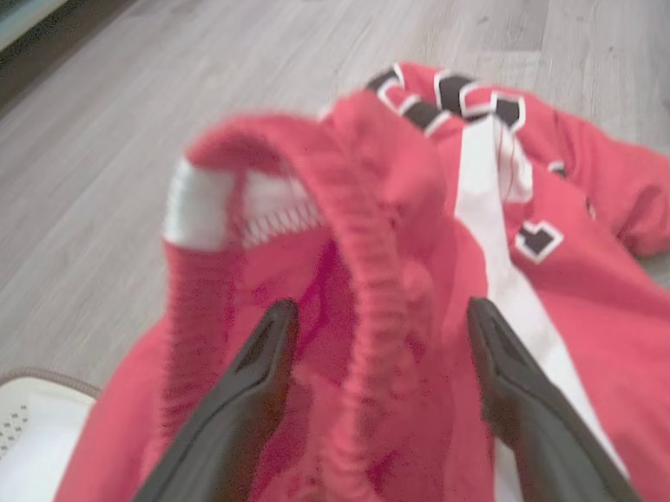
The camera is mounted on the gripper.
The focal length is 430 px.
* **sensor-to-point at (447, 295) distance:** 108 millimeters
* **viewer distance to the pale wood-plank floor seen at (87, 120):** 1248 millimeters
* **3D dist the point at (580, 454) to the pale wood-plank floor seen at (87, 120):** 1441 millimeters
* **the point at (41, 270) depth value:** 898 millimeters
